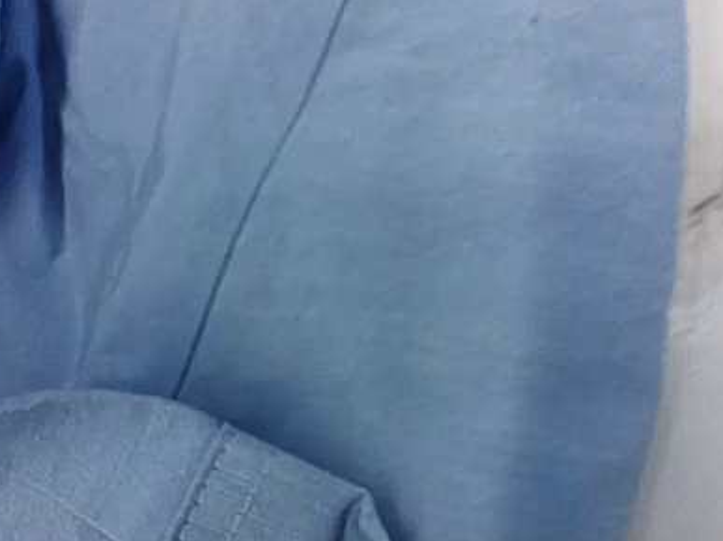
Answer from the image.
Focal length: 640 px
From pixel (283, 454), how far is pixel (720, 243) (inches)? Return JSON.
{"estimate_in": 3.0}
From pixel (664, 448), how far is pixel (124, 62) (inches)? Return JSON.
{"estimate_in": 5.3}
From pixel (144, 90), how far is pixel (544, 297) (inches)? Return JSON.
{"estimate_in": 3.8}
How far is pixel (283, 454) from me, looking through this camera (inches)? Return JSON.
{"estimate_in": 4.0}
Report the depth value at pixel (664, 448). Give it in inches. Return JSON.
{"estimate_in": 3.4}
Estimate the distance from the camera to pixel (243, 463). Give it in inches. Return JSON.
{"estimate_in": 4.0}
